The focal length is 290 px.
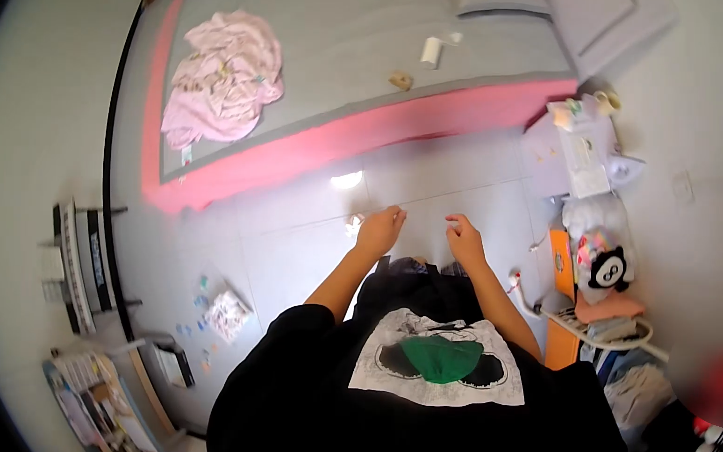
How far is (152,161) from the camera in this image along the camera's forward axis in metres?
1.541

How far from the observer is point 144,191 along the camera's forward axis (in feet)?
5.661

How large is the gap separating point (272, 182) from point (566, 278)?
5.231ft

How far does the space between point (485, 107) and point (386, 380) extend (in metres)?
1.183

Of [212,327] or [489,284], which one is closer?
[489,284]

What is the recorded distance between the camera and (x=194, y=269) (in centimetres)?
161.8

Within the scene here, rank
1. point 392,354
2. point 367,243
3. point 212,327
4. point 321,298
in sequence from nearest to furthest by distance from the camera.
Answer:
point 392,354 → point 321,298 → point 367,243 → point 212,327

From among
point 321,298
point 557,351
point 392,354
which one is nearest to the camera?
point 392,354

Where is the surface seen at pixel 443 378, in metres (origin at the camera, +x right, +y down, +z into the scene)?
(0.075, 0.149, 0.240)

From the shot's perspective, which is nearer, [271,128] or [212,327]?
[271,128]

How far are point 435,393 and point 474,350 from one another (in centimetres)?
7.0

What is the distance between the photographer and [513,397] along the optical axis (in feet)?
0.660

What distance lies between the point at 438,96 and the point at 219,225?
1.351m

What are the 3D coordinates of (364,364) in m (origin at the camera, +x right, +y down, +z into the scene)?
(0.000, 0.134, 0.254)

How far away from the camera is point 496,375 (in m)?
0.226

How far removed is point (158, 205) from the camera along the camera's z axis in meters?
1.663

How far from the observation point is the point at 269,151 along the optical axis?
1236mm

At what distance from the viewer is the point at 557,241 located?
119.0 cm

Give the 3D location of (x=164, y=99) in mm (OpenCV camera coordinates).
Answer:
(-1080, -638, 1155)

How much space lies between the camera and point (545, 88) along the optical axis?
0.917 metres

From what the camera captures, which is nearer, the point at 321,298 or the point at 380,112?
the point at 321,298

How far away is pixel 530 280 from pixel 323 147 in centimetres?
124.2

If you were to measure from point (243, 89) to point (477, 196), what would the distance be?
1219mm
